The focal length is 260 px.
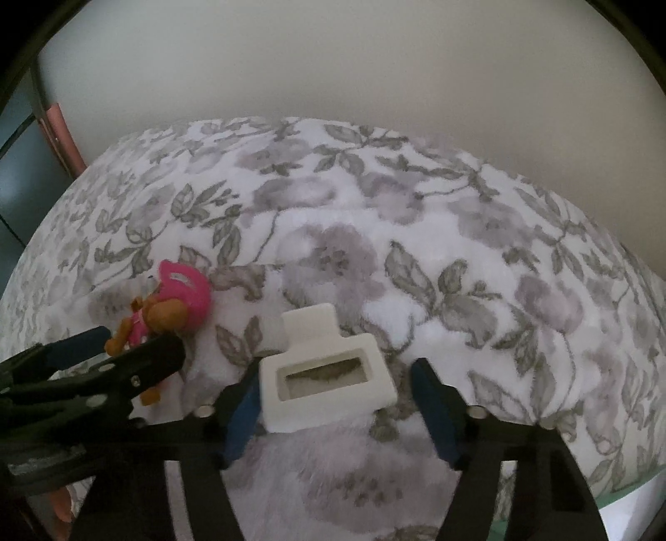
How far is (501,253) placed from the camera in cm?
15.2

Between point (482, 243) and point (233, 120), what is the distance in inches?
14.23

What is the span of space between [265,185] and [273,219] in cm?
4.6

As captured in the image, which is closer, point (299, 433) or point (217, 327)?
point (299, 433)

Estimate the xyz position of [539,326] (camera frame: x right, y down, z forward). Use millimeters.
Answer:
(125, 20, 121)

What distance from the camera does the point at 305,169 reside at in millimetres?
203

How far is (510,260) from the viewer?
0.488 ft

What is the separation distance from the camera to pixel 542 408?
9.9 centimetres

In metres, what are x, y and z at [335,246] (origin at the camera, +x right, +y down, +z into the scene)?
(-0.001, -0.029, 0.158)

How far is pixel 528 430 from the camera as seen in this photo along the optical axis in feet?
0.189

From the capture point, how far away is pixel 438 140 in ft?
0.753

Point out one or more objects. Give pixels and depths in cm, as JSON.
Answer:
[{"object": "white plastic bracket", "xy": [325, 374], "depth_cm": 10.9}, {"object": "plush floral blanket", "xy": [458, 271], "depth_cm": 14.6}]

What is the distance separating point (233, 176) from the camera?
0.681 ft

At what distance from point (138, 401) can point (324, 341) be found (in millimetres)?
125

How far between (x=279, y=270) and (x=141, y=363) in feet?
0.308

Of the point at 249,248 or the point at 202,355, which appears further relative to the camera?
the point at 249,248

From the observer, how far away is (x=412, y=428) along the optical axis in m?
0.105

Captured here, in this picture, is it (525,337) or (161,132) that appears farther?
(161,132)
